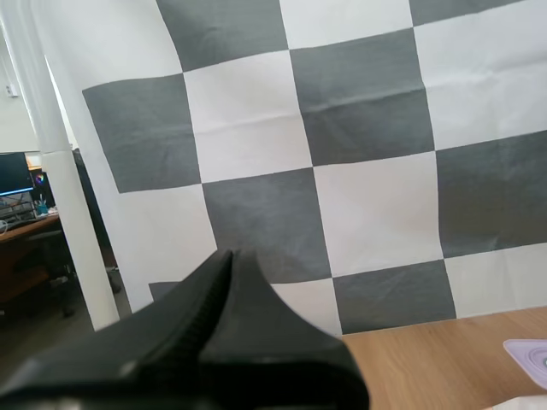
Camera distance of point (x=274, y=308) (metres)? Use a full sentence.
The camera sees point (x=274, y=308) at a depth of 0.083 m.
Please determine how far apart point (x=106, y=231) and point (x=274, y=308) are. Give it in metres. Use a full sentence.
The direct distance between point (x=106, y=231) and point (x=274, y=308) works out to 0.493 m.
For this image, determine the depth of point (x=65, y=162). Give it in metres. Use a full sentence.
As far as I can tell, point (x=65, y=162) is 0.471 m from the camera.
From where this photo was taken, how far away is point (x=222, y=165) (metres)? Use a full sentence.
Point (x=222, y=165) appears at a camera distance of 0.462 m.
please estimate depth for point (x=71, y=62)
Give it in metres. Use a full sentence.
From the viewpoint of this photo, point (x=71, y=62) is 0.454 m away.
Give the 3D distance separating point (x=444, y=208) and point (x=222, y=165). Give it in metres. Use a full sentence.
distance from point (x=444, y=208) to point (x=222, y=165) is roughly 0.304 m
